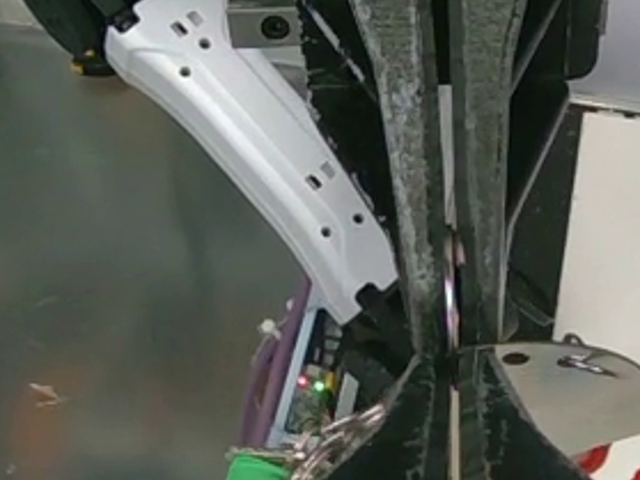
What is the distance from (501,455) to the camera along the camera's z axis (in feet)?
0.320

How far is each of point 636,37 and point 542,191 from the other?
5.89 inches

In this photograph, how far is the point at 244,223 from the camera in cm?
72.2

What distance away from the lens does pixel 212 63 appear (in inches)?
19.39

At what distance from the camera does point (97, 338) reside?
68.7 centimetres

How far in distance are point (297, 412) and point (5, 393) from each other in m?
0.190

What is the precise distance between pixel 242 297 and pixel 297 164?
8.30 inches

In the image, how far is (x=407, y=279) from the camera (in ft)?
0.489

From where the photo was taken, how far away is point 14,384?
0.675m

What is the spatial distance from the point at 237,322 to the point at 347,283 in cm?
19.1

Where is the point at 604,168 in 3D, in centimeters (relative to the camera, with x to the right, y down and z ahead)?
(21.3, -5.3, 71.8)

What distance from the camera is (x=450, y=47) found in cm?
15.4

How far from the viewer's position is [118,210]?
739mm

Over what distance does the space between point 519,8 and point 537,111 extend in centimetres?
4.2

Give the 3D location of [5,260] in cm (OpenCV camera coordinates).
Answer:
(-21.5, 1.5, 72.8)

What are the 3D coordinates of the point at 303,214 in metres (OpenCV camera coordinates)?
(-0.006, -0.012, 0.502)

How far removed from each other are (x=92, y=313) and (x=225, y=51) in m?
0.270

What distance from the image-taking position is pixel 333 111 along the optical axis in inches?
7.72
